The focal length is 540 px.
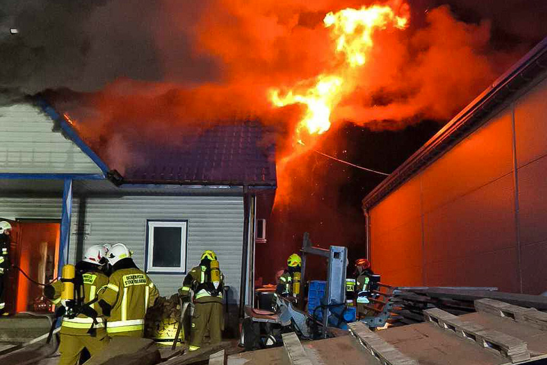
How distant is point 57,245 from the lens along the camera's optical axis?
1405 cm

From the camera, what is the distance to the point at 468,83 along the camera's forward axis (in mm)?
18625

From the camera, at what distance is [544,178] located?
7.88 meters

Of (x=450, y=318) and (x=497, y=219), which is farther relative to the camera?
(x=497, y=219)

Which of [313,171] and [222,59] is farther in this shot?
[313,171]

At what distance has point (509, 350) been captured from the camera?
2.57m

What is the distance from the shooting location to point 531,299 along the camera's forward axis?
375 centimetres

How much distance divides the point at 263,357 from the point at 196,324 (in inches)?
252

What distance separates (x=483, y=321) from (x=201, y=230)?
889 cm

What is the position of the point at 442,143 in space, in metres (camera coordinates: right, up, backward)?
(3.86, 0.88, -12.27)

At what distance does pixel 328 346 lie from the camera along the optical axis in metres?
3.39

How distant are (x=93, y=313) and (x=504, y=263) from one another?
662 centimetres

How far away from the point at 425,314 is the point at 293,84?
11.1m

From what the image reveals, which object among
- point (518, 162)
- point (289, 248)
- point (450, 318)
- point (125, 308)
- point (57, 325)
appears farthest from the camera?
point (289, 248)

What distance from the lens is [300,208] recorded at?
2873 cm

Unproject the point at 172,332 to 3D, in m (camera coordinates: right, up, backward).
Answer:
(-1.95, -2.88, -10.34)

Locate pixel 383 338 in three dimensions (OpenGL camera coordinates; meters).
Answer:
(0.69, -0.97, -3.34)

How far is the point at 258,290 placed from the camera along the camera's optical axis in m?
14.7

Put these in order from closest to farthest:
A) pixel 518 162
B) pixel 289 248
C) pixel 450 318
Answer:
1. pixel 450 318
2. pixel 518 162
3. pixel 289 248

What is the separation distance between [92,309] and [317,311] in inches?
140

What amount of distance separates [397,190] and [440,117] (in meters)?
11.6

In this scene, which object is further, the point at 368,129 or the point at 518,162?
the point at 368,129

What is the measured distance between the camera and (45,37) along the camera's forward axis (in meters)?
9.50
